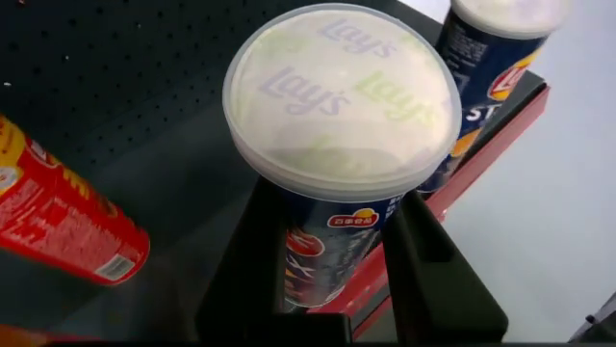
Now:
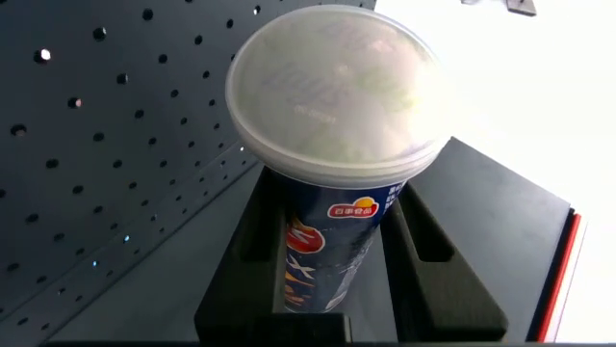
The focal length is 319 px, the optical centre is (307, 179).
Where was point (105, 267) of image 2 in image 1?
hidden
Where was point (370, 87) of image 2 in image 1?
moved
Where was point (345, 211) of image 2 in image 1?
on the gripper
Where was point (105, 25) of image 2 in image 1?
out of view
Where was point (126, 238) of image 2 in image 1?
hidden
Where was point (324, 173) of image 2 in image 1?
moved
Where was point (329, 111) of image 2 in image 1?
moved
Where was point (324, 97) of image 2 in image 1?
moved
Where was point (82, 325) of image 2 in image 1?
[218, 110]
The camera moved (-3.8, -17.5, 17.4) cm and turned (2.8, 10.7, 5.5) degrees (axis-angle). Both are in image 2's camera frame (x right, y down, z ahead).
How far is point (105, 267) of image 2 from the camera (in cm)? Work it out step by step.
Match in image 1: hidden, so can't triangulate
Depth by eye ≈ 25.9 cm
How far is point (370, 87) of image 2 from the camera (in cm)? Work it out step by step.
Match in image 1: it moved, so can't triangulate
Depth by eye ≈ 8.0 cm
